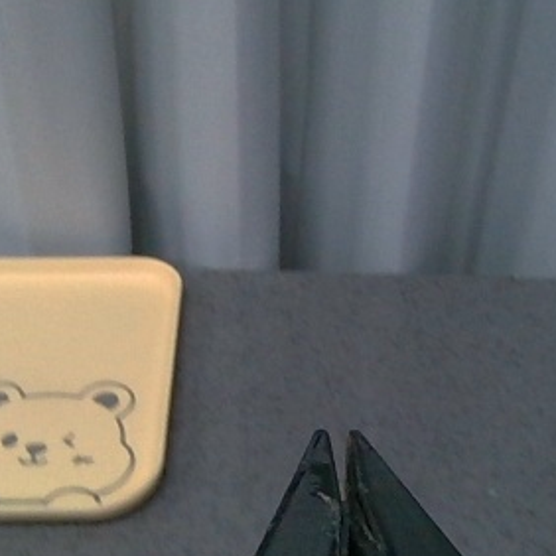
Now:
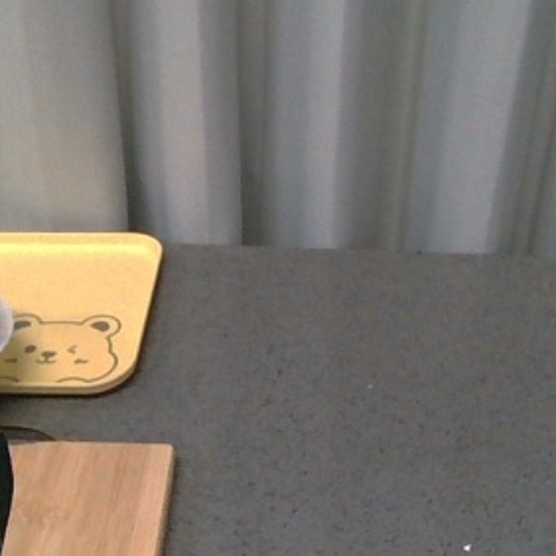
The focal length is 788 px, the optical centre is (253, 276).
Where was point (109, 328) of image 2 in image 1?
[119, 403]
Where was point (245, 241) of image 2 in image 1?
[284, 263]
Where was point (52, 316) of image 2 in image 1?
[38, 385]
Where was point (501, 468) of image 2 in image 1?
out of view
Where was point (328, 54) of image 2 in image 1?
[406, 22]
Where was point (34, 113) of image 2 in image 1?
[8, 104]
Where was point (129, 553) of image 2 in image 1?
out of view
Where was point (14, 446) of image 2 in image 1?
out of view
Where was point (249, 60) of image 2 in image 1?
[295, 30]
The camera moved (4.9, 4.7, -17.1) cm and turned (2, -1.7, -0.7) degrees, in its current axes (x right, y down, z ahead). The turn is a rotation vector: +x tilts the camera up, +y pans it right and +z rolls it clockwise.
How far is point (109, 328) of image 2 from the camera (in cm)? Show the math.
Match in image 1: (119, 403)
Lens distortion: small
With the camera's turn undone = (119, 403) rotated by (-2, 1.7, 0.7) degrees = (140, 429)
Parallax in y = 429 - 328 = 101 px
Pixels from centre = 429 - 276 = 153 px
Depth = (focal length * move down - pixels from centre * move ahead) / parallax = (788 * 4.7 - 153 * (-17.1)) / 101 = (3703.6 - (-2616.3)) / 101 = 6319.9 / 101 = 62.6 cm
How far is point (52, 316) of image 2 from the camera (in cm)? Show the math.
Match in image 1: (38, 385)
Lens distortion: small
With the camera's turn undone = (38, 385) rotated by (-2, 1.7, 0.7) degrees = (60, 410)
Parallax in y = 410 - 316 = 94 px
Pixels from centre = 410 - 276 = 134 px
Depth = (focal length * move down - pixels from centre * move ahead) / parallax = (788 * 4.7 - 134 * (-17.1)) / 94 = (3703.6 - (-2291.4)) / 94 = 5995 / 94 = 63.8 cm
